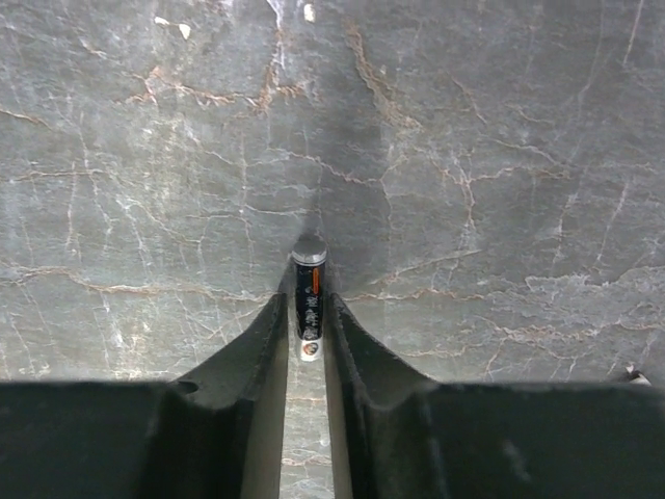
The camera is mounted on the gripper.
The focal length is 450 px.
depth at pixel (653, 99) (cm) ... 12.3
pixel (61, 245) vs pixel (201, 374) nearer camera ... pixel (201, 374)
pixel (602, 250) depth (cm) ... 14.5
